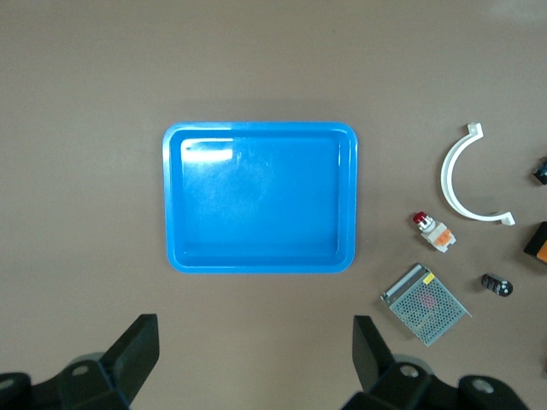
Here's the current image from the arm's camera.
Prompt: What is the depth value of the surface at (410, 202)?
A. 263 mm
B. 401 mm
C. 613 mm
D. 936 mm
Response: C

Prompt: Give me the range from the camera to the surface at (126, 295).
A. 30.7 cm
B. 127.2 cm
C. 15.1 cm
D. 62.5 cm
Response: D

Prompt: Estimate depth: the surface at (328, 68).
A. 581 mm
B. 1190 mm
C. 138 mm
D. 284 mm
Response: A

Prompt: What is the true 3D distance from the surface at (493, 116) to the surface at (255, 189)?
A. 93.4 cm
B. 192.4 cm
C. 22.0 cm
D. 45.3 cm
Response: D

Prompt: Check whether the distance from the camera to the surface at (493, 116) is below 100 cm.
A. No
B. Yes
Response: B

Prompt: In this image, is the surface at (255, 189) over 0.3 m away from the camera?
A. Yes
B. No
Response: A

